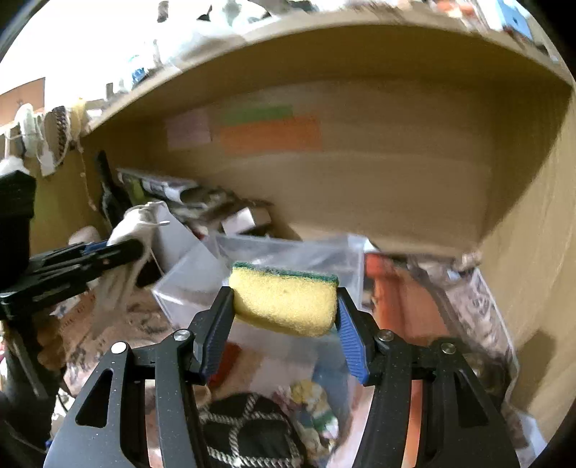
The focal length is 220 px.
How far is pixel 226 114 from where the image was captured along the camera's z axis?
1.257ft

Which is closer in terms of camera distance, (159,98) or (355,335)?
(355,335)

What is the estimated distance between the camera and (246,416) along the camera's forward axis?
14.9 centimetres

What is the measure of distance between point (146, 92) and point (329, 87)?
0.27 metres

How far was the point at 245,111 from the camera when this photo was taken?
14.50 inches

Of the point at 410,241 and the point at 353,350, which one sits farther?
the point at 410,241

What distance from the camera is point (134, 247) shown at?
16.0 centimetres

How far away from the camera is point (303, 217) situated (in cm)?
43.5

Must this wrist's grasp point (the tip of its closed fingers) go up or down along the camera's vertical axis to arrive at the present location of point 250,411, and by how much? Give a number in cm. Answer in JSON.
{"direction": "down", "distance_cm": 11.9}

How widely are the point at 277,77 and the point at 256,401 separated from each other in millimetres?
402

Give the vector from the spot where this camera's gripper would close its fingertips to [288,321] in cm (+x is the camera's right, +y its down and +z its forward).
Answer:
(0.2, 0.4, -2.4)

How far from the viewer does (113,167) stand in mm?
401

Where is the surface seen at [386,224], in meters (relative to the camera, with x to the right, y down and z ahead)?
(0.189, -0.027, 0.371)

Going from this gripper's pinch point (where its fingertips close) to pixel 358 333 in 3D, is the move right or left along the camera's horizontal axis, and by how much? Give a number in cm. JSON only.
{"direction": "right", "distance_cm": 2.8}

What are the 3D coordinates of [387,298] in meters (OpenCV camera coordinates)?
(0.162, 0.091, 0.306)

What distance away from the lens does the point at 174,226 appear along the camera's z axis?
391 mm

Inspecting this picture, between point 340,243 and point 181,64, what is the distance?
0.38 meters

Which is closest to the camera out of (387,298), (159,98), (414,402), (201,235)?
(414,402)

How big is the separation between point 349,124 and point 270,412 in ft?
1.29

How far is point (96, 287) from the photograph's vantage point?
0.14 m

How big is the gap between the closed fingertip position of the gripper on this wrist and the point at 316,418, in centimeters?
13.9

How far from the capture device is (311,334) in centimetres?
10.6

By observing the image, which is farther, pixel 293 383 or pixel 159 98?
pixel 159 98

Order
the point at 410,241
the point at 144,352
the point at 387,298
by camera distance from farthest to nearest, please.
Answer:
1. the point at 410,241
2. the point at 387,298
3. the point at 144,352

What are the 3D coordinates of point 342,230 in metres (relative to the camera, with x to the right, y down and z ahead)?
(0.114, -0.016, 0.414)

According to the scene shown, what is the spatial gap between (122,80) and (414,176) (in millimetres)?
579

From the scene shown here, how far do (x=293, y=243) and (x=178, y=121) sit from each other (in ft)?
1.30
